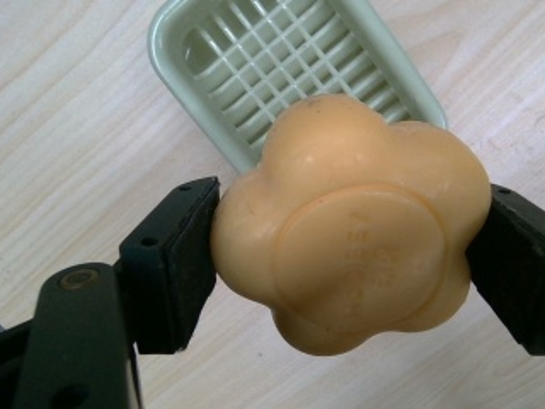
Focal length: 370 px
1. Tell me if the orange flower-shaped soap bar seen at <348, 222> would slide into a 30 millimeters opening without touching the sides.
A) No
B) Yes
A
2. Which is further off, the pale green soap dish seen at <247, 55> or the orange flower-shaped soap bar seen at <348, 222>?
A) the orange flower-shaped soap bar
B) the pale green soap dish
B
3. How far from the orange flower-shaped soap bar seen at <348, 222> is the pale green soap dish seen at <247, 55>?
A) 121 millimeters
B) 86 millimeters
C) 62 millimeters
A
